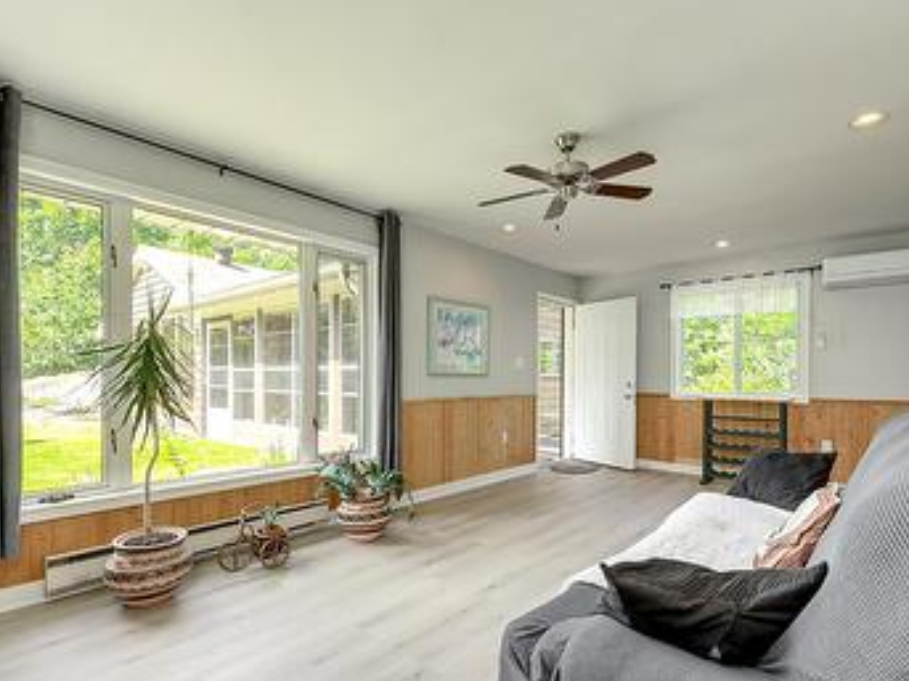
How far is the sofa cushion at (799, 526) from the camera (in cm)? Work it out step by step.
Endpoints: (840, 483), (761, 568)
Actual span ~ 35.7 cm
Span in pixels = sqrt((840 - 761)**2 + (568 - 483)**2) = 116 px
Focal length ~ 510 px
Distance = focal length * actual span / span in pixels = 510 * 35.7 / 116 = 157.0 cm
